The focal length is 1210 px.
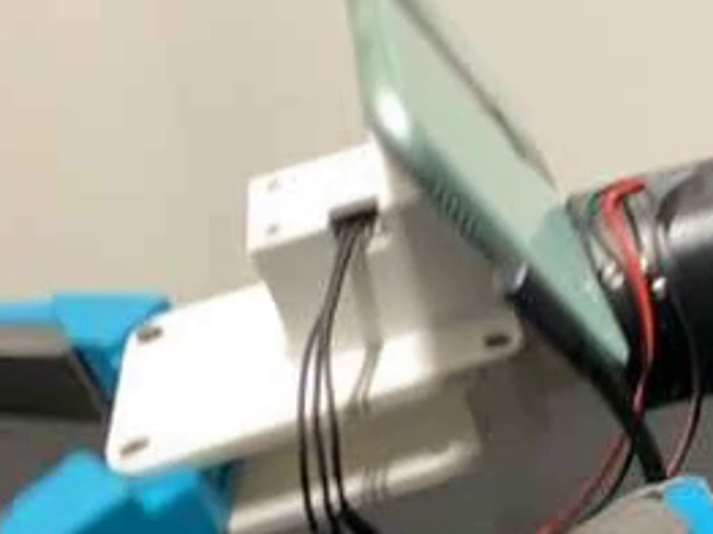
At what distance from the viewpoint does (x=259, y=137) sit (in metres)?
0.775

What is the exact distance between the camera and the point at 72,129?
801 mm

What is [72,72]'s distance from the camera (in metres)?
0.789

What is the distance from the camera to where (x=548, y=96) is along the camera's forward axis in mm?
724

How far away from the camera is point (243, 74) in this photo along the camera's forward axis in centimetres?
76.4

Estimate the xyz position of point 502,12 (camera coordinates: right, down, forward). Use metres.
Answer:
(0.085, -0.146, 0.716)

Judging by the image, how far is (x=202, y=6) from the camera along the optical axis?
0.756 m

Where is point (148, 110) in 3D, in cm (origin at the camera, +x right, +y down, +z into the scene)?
(-12.4, -9.3, 78.6)

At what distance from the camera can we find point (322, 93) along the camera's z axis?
756 millimetres

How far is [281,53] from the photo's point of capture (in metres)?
0.754

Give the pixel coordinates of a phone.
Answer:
[469, 145]
